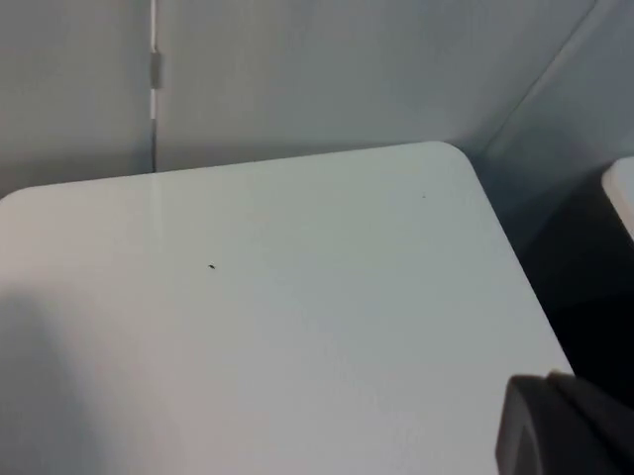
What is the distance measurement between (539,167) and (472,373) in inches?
14.78

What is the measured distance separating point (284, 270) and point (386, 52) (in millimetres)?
225

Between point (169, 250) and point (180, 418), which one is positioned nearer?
point (180, 418)

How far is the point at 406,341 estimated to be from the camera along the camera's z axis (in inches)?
22.49

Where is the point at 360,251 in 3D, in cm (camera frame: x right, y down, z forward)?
(4.5, -0.3, 60.8)

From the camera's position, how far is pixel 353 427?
0.52 meters

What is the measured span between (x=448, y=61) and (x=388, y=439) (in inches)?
14.21

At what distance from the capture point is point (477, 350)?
58.3 centimetres

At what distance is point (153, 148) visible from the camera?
60.9 centimetres

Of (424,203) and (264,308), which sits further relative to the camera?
(424,203)

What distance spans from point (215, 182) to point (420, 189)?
0.22 m

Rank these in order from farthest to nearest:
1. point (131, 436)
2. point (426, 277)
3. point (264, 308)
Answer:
point (426, 277) > point (264, 308) > point (131, 436)

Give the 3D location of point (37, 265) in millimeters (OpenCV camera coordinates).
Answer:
(-243, 10, 532)

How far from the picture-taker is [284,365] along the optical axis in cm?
53.5

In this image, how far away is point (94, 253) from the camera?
0.55 metres

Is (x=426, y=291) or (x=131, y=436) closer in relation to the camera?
(x=131, y=436)

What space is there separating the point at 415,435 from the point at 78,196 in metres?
0.38

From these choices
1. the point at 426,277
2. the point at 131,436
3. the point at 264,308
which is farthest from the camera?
the point at 426,277

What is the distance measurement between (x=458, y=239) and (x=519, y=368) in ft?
0.48

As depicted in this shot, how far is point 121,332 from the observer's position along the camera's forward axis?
0.52 meters

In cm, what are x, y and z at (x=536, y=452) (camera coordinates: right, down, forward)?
(3.5, 3.1, 9.6)

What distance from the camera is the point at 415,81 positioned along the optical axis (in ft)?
2.00

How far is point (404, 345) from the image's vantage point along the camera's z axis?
0.57 m
